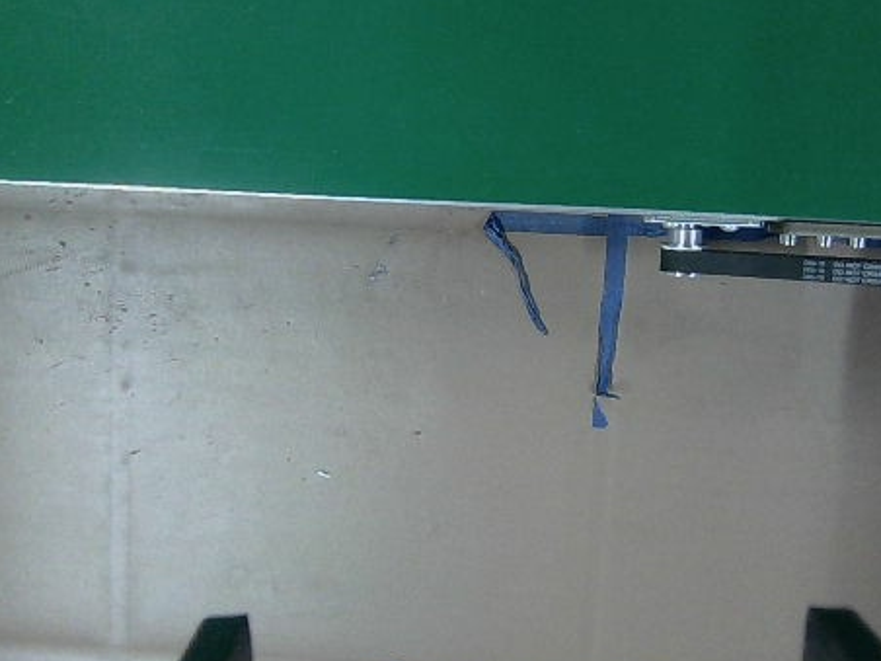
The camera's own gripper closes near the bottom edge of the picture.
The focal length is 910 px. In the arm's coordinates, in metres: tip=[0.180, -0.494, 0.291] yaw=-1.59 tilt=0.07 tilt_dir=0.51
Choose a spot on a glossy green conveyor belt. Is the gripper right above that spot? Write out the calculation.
Glossy green conveyor belt: pixel (671, 24)
Going straight down, the gripper lands at: (502, 389)
Offset right in the picture ≈ 0.070 m
Offset up in the picture ≈ 0.159 m
Picture right, in the arm's axes = (cos(yaw), sin(yaw)) = (cos(-1.59), sin(-1.59)) = (-0.019, -1.000)
Picture up, in the arm's axes = (-sin(yaw), cos(yaw)) = (1.000, -0.019)
Move = offset right × picture right + offset up × picture up = 0.070 × (-0.019, -1.000) + 0.159 × (1.000, -0.019) = (0.158, -0.073) m
Target = tip + move = (0.180, -0.494) + (0.158, -0.073) = (0.338, -0.567) m
Length of the move = √(0.158² + (-0.073)²) = 0.174 m
Lined up (within 0.02 m)? 0.174 ≥ 0.02, so no
